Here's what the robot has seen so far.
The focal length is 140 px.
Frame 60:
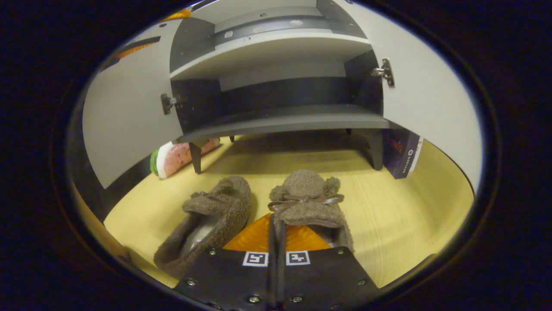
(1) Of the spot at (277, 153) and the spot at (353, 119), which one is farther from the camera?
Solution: spot at (277, 153)
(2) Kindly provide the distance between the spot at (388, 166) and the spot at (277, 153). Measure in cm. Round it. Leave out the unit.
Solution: 32
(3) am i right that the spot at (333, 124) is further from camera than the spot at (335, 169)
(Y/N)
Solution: N
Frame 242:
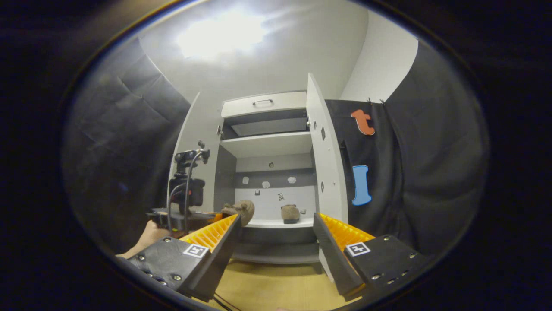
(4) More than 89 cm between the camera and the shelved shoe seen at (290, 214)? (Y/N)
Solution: N
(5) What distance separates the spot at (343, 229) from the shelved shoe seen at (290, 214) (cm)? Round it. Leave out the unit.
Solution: 44
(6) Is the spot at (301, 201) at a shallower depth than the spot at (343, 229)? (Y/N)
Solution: N
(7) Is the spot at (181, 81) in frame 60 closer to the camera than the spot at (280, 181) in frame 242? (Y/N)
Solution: Y
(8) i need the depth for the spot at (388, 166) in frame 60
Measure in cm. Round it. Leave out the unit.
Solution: 26
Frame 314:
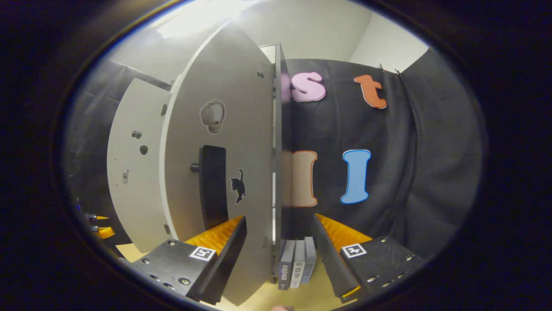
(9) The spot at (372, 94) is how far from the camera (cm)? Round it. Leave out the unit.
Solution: 58
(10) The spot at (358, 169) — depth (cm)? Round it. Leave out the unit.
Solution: 61
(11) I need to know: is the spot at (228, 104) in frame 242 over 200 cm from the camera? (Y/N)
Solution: N
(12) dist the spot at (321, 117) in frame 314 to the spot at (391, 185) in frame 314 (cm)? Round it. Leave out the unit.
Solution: 59
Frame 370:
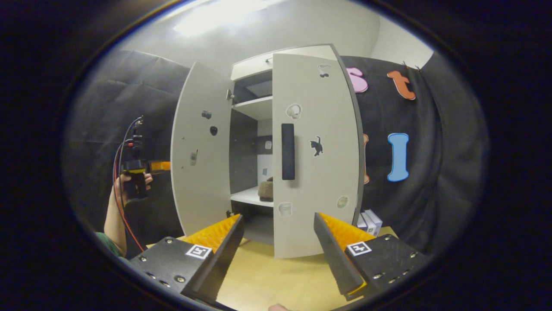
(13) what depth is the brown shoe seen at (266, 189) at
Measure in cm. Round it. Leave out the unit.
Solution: 53
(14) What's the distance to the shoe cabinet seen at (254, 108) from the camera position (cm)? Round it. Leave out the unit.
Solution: 62
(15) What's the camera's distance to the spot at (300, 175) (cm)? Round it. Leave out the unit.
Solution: 34
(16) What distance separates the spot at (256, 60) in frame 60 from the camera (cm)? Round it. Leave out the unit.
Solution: 28
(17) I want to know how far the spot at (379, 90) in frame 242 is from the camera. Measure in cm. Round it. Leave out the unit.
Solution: 105
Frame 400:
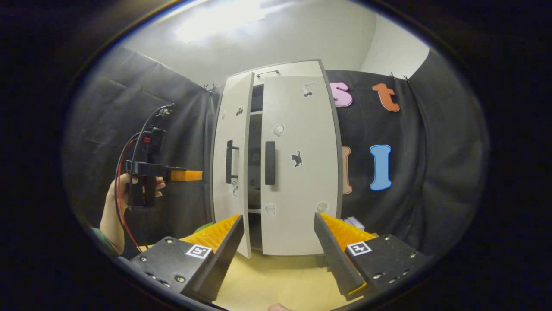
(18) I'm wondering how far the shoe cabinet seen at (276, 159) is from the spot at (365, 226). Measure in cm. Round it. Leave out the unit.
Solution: 78
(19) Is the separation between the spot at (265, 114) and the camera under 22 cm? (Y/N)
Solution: N
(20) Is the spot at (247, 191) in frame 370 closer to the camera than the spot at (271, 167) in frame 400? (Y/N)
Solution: N
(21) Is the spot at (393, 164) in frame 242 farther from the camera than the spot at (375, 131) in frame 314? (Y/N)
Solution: Y
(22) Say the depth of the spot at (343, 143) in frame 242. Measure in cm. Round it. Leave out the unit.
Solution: 94
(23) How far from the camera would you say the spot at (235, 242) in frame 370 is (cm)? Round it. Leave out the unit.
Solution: 10
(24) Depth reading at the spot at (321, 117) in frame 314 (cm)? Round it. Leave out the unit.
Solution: 66
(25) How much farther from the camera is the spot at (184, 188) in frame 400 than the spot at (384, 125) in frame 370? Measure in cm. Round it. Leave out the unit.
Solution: 16
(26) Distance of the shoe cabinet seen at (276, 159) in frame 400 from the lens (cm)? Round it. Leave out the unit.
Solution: 47
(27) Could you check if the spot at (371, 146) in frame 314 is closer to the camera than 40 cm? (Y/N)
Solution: N
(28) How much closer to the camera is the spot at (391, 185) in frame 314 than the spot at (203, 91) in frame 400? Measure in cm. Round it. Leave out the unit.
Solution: 42
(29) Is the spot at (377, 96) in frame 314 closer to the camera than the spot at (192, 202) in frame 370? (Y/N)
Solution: N
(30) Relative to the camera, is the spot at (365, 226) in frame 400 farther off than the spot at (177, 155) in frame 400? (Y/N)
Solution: N
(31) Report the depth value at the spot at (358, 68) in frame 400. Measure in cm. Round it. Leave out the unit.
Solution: 159
